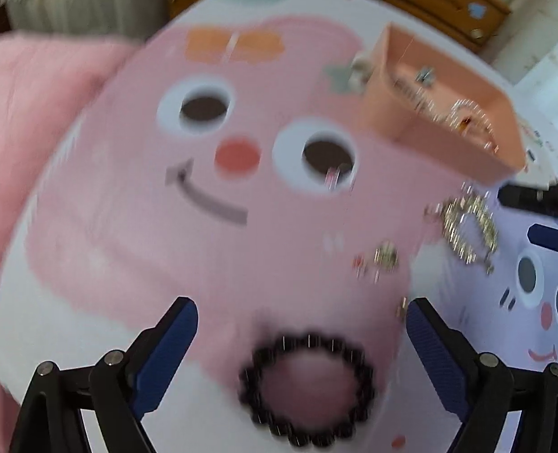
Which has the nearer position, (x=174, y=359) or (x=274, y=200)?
(x=174, y=359)

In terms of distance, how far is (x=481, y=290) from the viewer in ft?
0.635

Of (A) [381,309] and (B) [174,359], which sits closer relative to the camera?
(B) [174,359]

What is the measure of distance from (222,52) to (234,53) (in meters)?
0.012

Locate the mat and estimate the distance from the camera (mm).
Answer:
(119,259), 173 mm

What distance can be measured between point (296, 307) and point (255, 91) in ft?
0.601

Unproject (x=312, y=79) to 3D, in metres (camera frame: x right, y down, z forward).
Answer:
(0.030, -0.141, 0.238)

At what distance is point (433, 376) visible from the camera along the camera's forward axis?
0.255 feet

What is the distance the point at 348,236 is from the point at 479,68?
392 millimetres

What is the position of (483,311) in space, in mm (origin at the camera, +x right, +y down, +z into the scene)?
(180, 77, 188)

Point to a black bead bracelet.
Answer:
(306,389)

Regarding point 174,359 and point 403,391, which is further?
point 403,391

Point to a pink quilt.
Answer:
[7, 190]

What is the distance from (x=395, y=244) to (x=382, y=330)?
0.214 feet

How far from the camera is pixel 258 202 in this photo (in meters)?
0.195

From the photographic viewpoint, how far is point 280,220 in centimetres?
19.3

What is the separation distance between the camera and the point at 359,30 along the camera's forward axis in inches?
10.97

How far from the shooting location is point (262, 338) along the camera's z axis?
0.553 ft

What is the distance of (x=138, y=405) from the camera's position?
6.1cm

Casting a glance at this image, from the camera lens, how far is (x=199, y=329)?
6.53 inches
